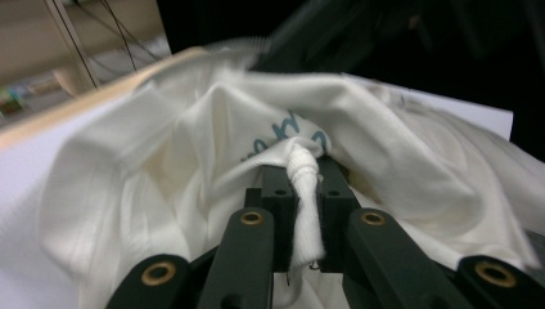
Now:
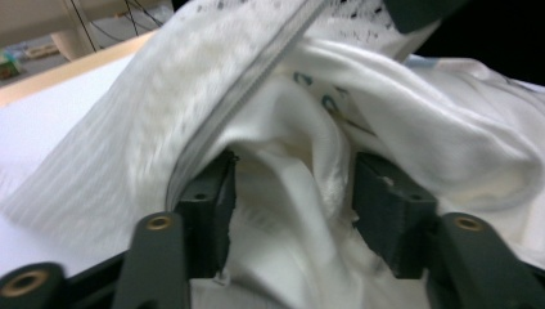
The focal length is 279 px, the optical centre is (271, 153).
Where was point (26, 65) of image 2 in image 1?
[29, 101]
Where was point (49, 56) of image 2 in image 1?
[51, 91]
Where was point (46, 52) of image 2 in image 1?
[49, 87]
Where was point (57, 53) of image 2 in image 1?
[59, 88]
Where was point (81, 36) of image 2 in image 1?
[82, 72]
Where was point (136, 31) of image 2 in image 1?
[134, 65]
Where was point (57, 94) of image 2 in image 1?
[55, 135]
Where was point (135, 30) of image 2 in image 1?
[133, 64]
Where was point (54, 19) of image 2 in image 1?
[56, 58]
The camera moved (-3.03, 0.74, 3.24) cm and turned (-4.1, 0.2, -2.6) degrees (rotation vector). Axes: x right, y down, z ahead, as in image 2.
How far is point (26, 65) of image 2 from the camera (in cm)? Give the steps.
Match in image 1: (29, 101)
Lens distortion: small
With the camera's turn undone = (29, 101) rotated by (4.1, -0.2, 2.6) degrees = (26, 69)
Disparity in y = 69 − 65 = 4 px, too small to triangulate
Depth ≈ 149.0 cm
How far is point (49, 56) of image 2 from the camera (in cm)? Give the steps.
Match in image 1: (51, 91)
Lens distortion: small
With the camera's turn undone = (51, 91) rotated by (4.1, -0.2, 2.6) degrees = (49, 59)
Disparity in y = 59 − 56 = 3 px, too small to triangulate
Depth ≈ 156.2 cm
